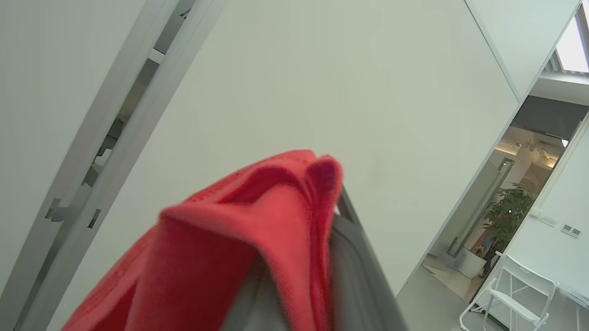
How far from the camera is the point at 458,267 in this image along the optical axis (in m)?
3.44

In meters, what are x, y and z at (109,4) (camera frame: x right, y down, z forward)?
(-0.236, -0.206, 0.371)

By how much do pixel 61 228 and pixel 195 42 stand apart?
1.131ft

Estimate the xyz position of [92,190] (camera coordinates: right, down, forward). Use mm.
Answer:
(-305, 38, 459)

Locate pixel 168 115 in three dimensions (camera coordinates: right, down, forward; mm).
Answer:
(-192, -76, 459)

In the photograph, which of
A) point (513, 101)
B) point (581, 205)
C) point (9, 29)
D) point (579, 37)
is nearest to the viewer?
point (9, 29)

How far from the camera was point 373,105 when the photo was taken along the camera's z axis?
0.63 m

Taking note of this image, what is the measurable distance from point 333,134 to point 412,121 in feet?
0.75

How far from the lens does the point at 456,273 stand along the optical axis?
10.813 ft

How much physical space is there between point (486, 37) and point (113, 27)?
31.99 inches

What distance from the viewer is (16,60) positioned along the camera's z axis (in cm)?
35.2

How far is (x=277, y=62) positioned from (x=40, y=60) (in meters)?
0.32

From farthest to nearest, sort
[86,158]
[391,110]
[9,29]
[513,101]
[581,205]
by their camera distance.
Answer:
[581,205] > [513,101] > [391,110] > [86,158] > [9,29]

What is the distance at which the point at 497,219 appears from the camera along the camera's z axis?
336.8 centimetres

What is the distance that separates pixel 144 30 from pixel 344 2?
32.7 cm

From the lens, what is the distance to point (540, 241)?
7.897 feet

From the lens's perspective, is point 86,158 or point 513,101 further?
point 513,101

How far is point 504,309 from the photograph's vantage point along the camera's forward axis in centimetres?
232.8

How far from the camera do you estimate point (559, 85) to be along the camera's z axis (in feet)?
7.49

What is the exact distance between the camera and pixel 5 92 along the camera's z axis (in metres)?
0.36

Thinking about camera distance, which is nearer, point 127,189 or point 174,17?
point 174,17

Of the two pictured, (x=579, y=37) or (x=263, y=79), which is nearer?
(x=263, y=79)

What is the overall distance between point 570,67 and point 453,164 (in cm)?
217.7
